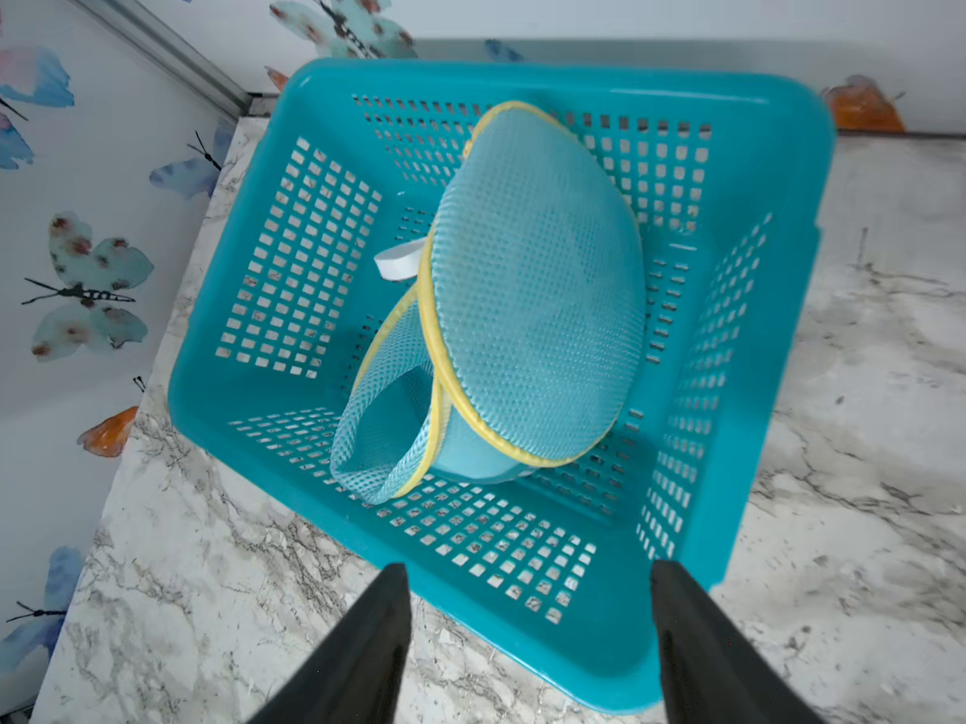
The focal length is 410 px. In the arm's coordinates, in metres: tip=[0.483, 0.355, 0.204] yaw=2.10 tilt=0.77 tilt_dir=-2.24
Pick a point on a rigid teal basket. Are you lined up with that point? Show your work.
Rigid teal basket: at (532, 554)
Spot straight below the gripper: (617, 513)
Offset right in the image: about -0.041 m
Offset up in the image: about -0.017 m
Image right, in the arm's axes = (cos(yaw), sin(yaw)) = (cos(2.10), sin(2.10)) = (-0.505, 0.863)
Image up, in the arm's axes = (-sin(yaw), cos(yaw)) = (-0.863, -0.505)
Move = offset right * image right + offset up * image up = -0.041 * (-0.505, 0.863) + (-0.017) * (-0.863, -0.505) = (0.035, -0.027) m
New position = tip + move = (0.483, 0.355) + (0.035, -0.027) = (0.518, 0.328) m
Length of the move = sqrt(0.035^2 + (-0.027)^2) = 0.044 m
Lined up (within 0.02 m)? 0.044 >= 0.02, so no
